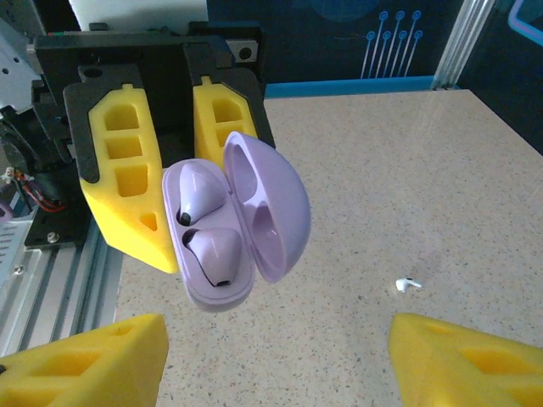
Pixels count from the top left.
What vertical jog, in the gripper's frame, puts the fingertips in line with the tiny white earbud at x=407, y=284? down: 18.6 cm
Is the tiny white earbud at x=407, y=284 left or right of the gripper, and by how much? right: 15.9 cm
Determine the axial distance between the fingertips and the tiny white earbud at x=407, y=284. 24.6 cm
